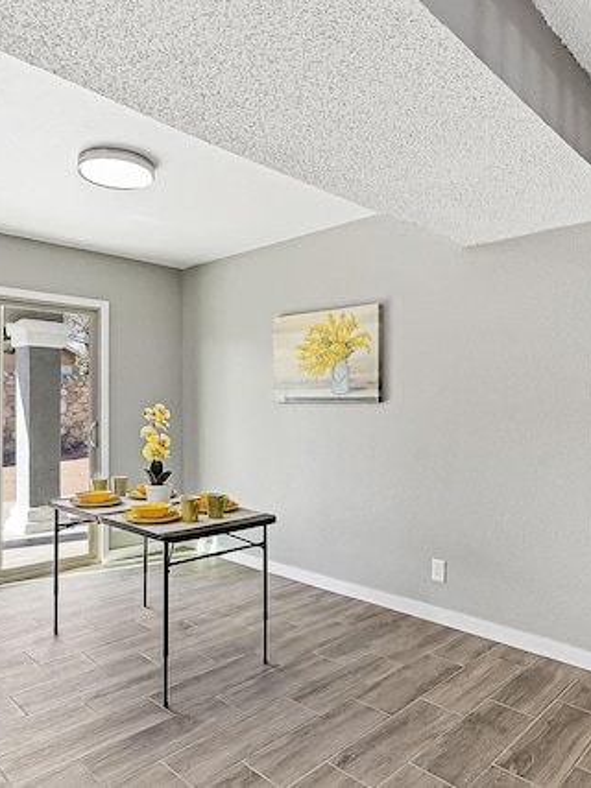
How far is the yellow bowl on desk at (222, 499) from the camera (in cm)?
269.9
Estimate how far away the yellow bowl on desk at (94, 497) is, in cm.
289.1
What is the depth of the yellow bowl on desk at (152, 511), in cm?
250.4
